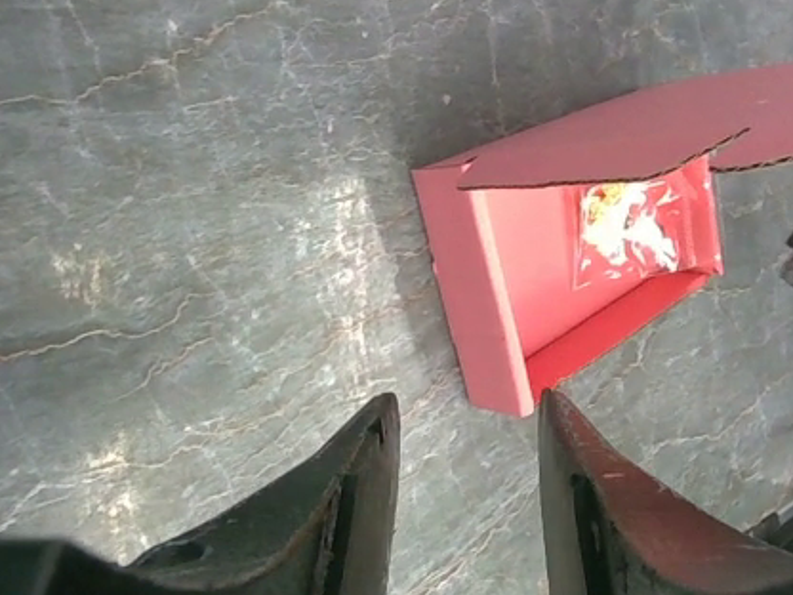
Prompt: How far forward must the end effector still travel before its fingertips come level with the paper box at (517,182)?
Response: The paper box at (517,182): 2.4 inches.

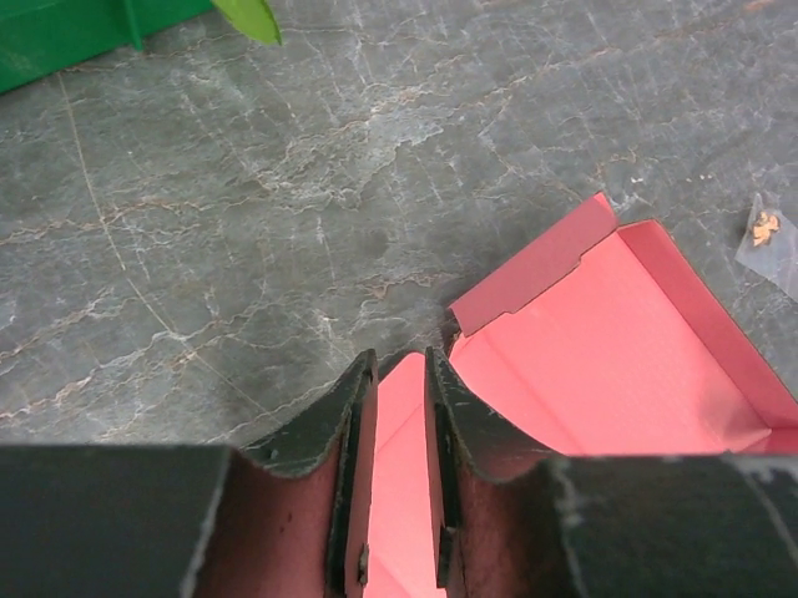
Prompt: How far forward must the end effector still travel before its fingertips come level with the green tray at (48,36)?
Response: The green tray at (48,36): 3.7 inches.

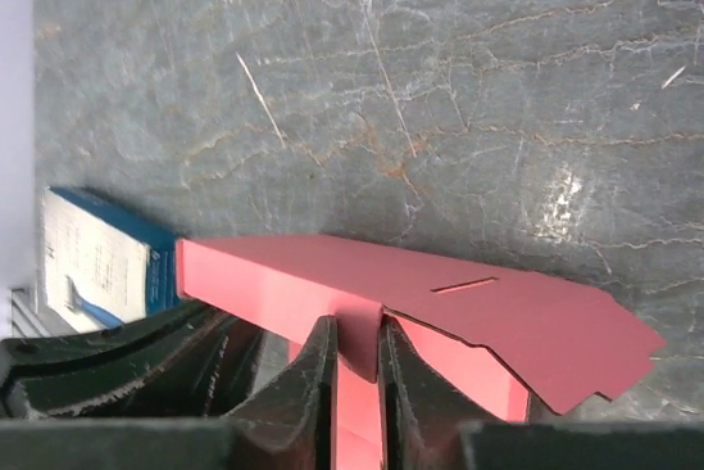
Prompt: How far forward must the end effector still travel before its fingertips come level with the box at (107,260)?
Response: The box at (107,260): 6.3 inches.

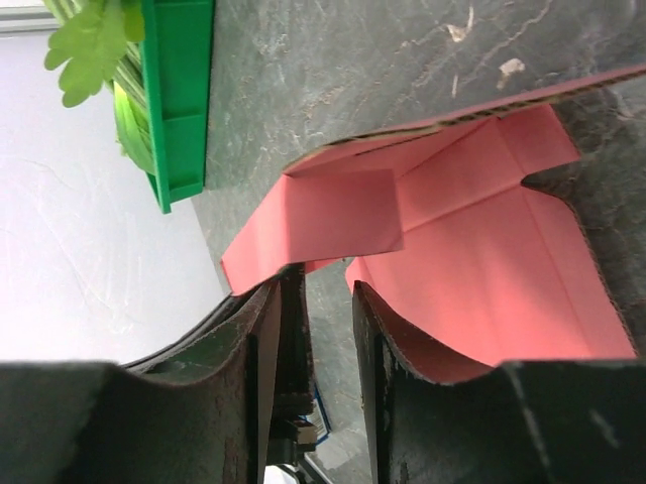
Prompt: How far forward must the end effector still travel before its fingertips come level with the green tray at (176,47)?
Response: The green tray at (176,47): 9.7 inches.

